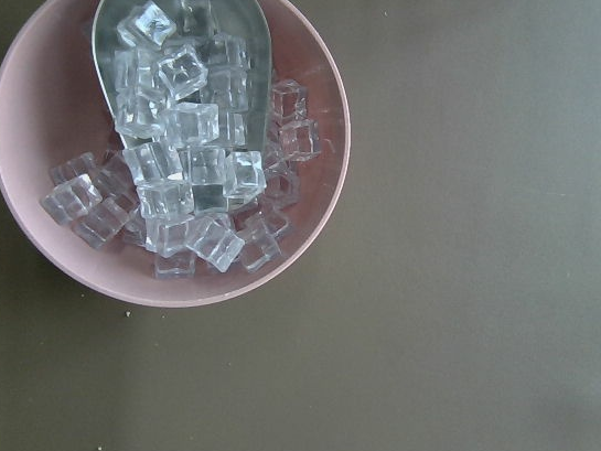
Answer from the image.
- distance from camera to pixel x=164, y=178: 29.5 centimeters.
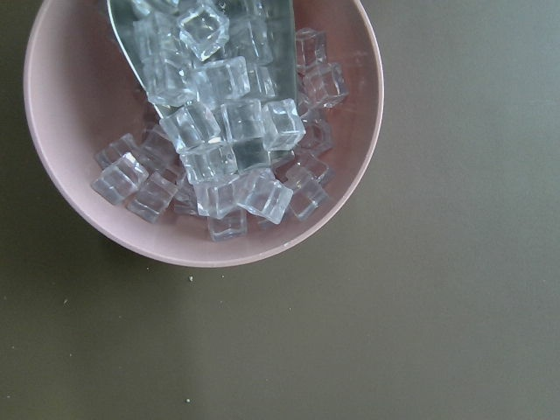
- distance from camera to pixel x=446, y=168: 34.1 centimeters.
